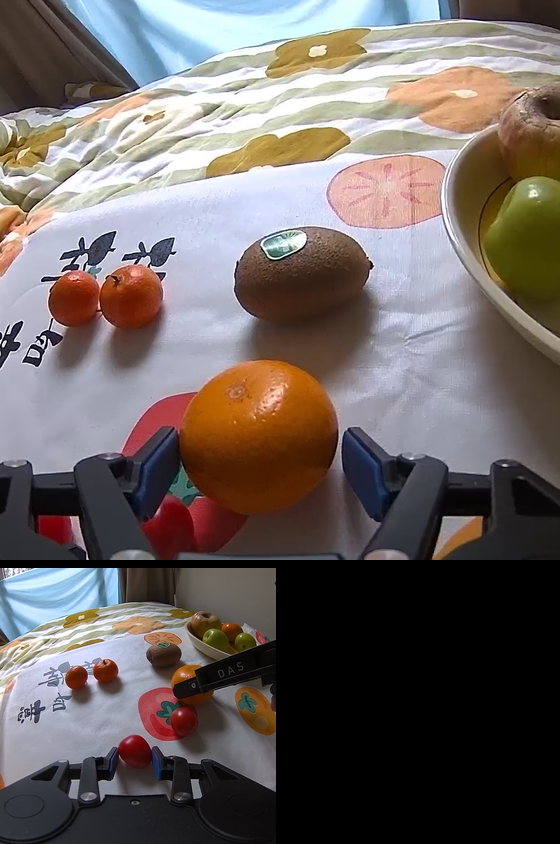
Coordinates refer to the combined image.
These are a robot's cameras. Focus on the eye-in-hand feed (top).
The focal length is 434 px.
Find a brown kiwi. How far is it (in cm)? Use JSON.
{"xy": [299, 271], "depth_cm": 19.1}
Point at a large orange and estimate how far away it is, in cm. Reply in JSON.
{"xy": [259, 434], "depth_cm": 12.2}
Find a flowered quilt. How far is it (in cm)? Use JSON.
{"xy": [194, 115], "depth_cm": 91.0}
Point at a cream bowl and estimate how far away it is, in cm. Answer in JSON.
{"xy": [462, 232], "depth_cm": 17.1}
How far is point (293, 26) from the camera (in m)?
1.215
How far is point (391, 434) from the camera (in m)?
0.165
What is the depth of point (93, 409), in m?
0.225
